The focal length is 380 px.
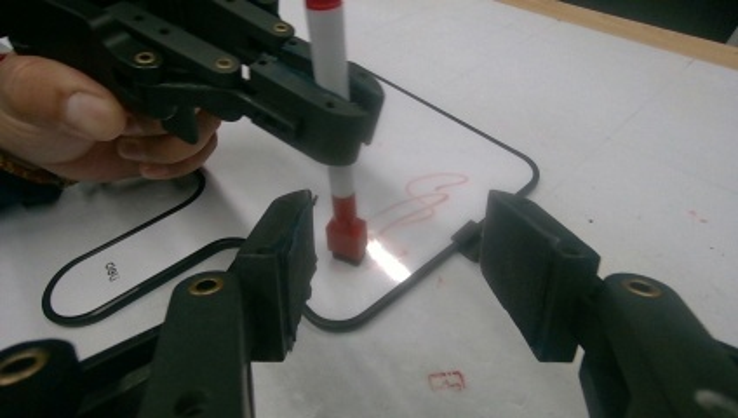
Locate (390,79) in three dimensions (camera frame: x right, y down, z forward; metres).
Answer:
(0.018, -0.106, 0.309)

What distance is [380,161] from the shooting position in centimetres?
23.6

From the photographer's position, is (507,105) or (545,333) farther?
(507,105)

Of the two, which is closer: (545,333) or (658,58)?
(545,333)

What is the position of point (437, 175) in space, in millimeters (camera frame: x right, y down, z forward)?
(41, -20, 226)

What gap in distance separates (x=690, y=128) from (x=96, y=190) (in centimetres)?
38.6

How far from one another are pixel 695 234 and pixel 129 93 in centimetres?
25.9

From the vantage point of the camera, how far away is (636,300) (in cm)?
6.3

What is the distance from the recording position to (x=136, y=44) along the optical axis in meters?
0.116

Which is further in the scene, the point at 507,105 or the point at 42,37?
the point at 507,105

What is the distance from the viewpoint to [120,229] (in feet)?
0.686

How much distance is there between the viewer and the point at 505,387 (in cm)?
14.7

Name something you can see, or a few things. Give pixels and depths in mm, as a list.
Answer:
- small whiteboard (486,138): 248 mm
- faint red scribble (427,197): 214 mm

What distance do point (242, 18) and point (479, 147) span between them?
0.160m

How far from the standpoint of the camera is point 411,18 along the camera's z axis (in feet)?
1.291

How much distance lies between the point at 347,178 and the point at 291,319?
7.3 cm

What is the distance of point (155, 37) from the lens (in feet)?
0.380

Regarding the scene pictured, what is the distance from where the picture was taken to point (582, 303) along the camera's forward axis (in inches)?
2.83
